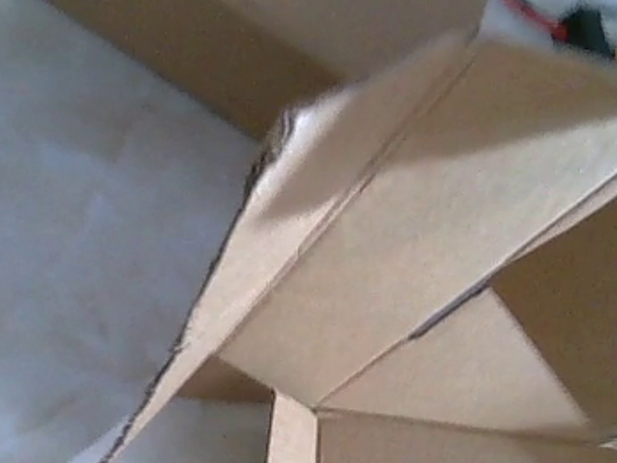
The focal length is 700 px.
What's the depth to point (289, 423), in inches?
Around 8.7 inches.
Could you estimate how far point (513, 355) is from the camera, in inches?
Roughly 8.6 inches from the viewpoint.
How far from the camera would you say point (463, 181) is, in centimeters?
Maybe 14.4 centimeters.
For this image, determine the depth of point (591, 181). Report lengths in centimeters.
It's 15.0 centimeters away.
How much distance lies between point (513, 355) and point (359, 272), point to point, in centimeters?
They're about 7.6 centimeters apart.
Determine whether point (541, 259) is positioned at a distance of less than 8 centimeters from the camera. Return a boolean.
false
